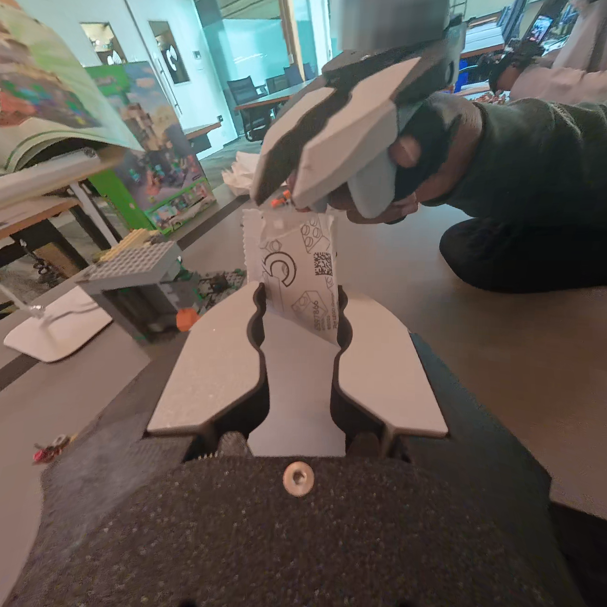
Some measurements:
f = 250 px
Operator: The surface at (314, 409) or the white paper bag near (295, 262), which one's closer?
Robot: The white paper bag near (295, 262).
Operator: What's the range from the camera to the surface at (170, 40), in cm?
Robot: 436.0 centimeters.
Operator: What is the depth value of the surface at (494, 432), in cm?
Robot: 6.2 centimeters.
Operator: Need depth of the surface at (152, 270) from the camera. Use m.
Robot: 0.216 meters.
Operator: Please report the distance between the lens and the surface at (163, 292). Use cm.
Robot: 25.2 centimeters.
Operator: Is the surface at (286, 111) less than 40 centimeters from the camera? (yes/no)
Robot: Yes.
